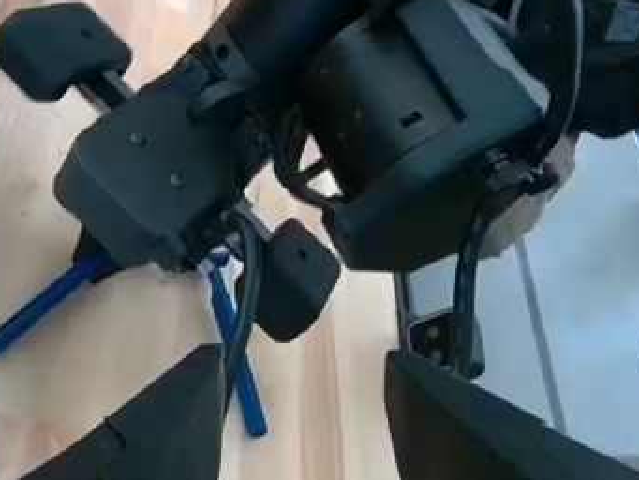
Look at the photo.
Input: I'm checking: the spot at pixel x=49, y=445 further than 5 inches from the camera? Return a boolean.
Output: true
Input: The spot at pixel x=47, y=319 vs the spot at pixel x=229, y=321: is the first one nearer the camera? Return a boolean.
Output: true
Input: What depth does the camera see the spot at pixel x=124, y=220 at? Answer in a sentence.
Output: The depth is 7.8 inches.
